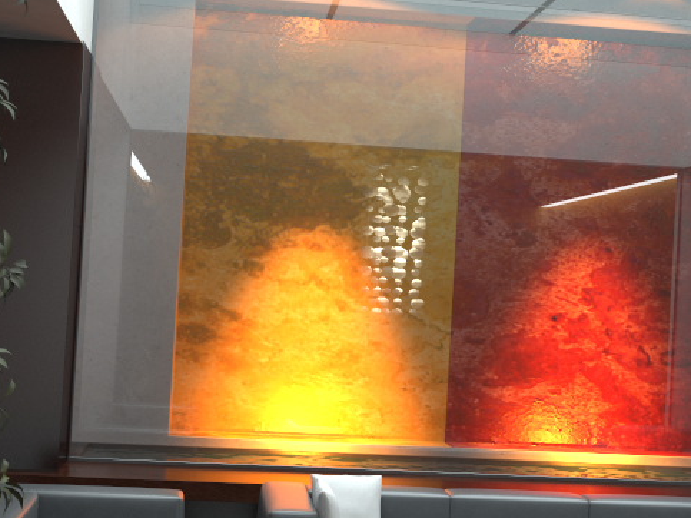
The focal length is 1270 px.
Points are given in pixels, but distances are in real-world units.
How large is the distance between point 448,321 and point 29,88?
9.27 ft

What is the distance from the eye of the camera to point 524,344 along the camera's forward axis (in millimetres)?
7839

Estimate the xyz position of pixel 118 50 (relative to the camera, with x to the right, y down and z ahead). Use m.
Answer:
(-1.36, -1.25, 7.63)

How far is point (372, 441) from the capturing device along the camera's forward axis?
25.4ft

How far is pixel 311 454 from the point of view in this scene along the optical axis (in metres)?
7.70

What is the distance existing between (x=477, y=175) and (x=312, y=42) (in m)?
1.30

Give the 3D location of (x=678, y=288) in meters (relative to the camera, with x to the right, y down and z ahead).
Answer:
(2.10, 0.18, 7.94)

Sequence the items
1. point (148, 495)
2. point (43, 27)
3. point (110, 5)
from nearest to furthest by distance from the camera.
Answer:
point (148, 495) → point (43, 27) → point (110, 5)

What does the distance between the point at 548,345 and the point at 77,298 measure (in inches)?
113

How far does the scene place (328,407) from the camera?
25.3ft

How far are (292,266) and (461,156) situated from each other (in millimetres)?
1245

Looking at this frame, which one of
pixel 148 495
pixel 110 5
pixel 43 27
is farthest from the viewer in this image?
pixel 110 5

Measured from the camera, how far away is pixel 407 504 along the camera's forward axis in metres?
6.65

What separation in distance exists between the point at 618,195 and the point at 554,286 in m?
0.71

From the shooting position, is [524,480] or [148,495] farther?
[524,480]

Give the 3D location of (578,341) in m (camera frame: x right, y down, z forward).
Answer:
(1.45, 0.51, 7.87)

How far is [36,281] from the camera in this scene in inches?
279

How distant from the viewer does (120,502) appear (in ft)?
20.1

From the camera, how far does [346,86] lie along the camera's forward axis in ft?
25.5

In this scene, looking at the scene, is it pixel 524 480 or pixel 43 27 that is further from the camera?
pixel 524 480

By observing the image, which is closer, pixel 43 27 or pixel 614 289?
pixel 43 27

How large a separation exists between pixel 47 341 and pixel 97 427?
75 centimetres

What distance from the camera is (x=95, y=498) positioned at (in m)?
6.13
